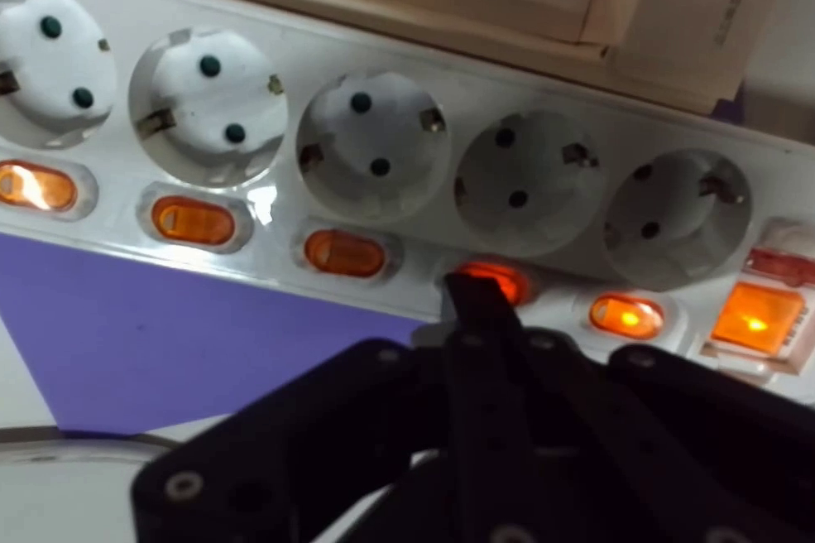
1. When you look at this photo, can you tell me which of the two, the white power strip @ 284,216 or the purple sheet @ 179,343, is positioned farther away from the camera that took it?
purple sheet
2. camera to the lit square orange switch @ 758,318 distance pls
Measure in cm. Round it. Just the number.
18
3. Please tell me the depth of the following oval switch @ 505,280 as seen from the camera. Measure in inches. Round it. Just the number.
7
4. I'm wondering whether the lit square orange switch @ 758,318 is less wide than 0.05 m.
Yep
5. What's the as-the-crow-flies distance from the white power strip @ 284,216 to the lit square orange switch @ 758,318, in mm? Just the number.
140
